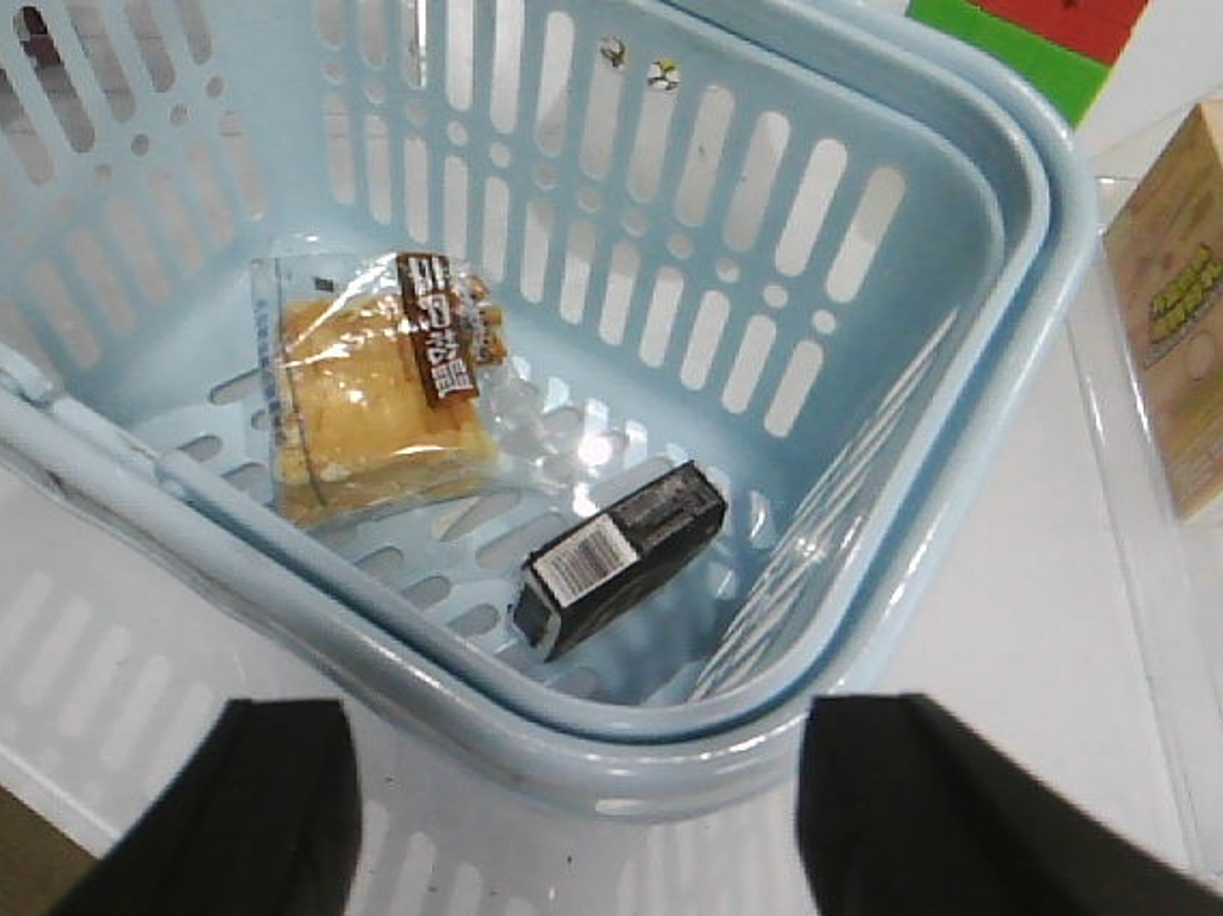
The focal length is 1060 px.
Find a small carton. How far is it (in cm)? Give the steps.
Position in the image: (1178, 237)
Edges: (1176, 132), (1176, 506)
Apparent span = 506 - 132 = 374 px
Physical span ≈ 15.8 cm
Depth = focal length * physical span / apparent span = 1060 * 15.8 / 374 = 44.8 cm
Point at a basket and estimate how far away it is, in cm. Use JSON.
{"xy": [779, 237], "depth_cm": 34.4}
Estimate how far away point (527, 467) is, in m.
0.423
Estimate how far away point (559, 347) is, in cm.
44.3
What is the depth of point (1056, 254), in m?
0.253
